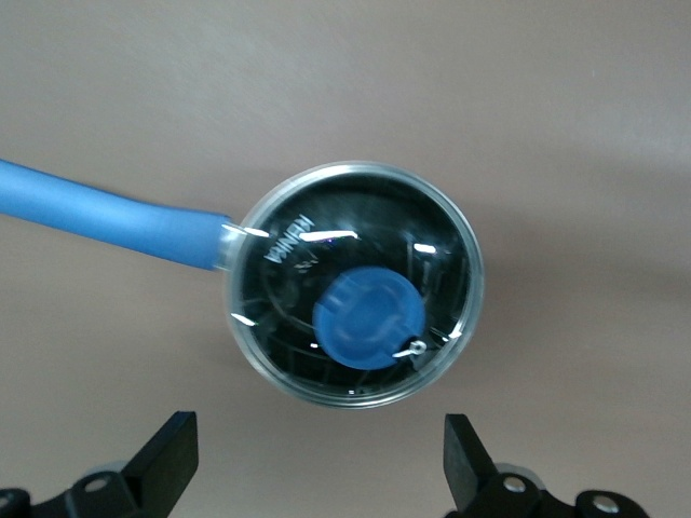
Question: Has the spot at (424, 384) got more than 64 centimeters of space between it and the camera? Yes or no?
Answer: no

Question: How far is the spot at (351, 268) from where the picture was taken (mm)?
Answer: 268

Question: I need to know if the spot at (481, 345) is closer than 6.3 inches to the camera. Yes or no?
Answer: no

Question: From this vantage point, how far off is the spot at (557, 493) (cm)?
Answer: 43.8

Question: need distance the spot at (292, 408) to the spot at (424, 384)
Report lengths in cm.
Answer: 15.1

